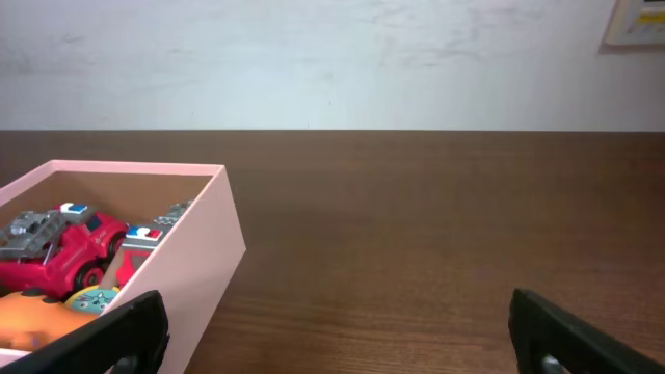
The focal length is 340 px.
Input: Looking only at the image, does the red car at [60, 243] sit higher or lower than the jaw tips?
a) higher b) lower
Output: a
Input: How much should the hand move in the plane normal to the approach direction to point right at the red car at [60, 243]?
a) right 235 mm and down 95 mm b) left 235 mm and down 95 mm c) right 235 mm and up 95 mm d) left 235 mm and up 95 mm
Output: b
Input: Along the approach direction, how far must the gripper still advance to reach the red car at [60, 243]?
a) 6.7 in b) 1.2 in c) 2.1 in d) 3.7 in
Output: a
